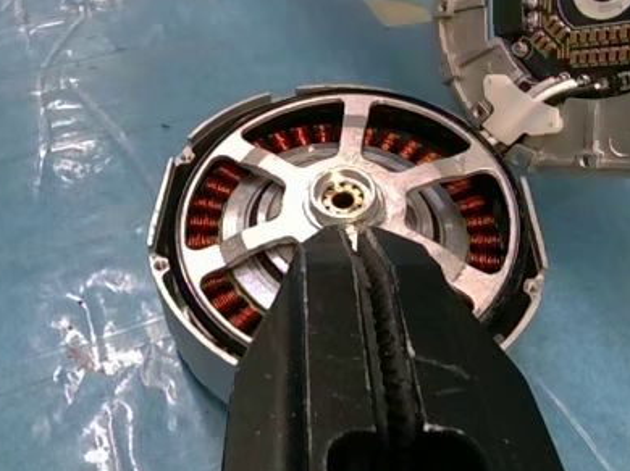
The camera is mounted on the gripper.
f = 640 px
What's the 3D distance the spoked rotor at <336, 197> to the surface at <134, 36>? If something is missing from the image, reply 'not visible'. approx. 14.6 cm
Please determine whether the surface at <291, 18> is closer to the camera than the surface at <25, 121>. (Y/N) N
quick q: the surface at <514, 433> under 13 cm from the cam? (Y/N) Y
